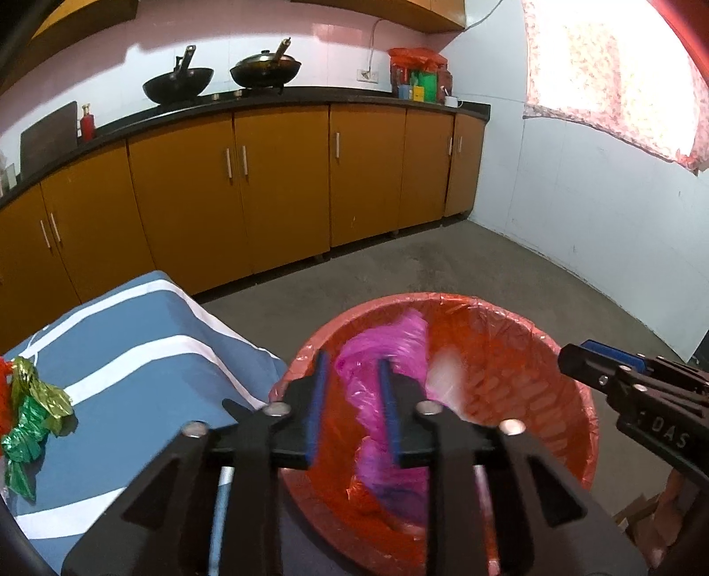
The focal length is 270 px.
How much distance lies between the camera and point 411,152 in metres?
1.201

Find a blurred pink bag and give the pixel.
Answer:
(381, 355)

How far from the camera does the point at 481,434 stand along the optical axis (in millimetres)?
68

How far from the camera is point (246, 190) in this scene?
0.877 metres

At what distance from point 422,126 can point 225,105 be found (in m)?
0.921

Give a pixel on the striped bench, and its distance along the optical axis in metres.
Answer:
(146, 346), 0.202 metres

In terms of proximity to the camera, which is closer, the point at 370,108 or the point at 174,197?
the point at 174,197

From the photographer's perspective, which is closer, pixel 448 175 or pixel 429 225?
pixel 448 175

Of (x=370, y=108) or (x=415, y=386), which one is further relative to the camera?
(x=370, y=108)

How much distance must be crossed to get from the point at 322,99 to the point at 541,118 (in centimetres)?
124.9

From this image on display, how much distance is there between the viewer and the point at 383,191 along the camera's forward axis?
123.3 cm

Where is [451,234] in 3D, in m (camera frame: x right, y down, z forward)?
(0.590, -0.324, 1.559)

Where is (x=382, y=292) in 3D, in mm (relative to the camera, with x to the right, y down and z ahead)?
(115, 18, 1100)

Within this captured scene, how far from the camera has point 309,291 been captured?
43.16 inches

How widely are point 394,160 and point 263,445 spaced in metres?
1.295

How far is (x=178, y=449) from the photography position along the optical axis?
5.4 cm

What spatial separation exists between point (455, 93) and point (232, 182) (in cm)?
160.9

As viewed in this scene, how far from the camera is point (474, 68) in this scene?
123.5 centimetres

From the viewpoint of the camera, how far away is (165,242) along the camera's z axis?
782 mm

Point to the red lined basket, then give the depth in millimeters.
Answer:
[517,376], 257 millimeters
